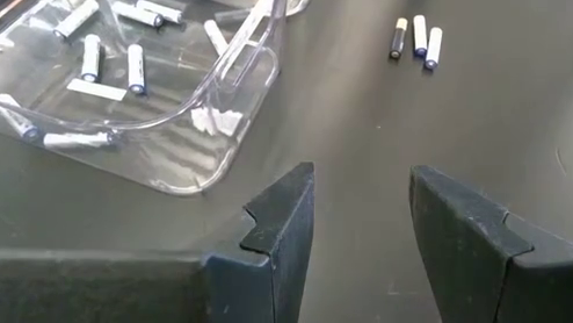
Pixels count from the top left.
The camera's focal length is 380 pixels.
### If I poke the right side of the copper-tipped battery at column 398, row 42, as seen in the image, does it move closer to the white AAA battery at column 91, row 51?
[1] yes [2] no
[1] yes

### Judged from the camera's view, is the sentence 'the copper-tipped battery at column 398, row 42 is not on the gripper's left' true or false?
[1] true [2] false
[1] true

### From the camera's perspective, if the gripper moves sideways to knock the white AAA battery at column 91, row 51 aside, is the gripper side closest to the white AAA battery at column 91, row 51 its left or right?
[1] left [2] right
[1] left

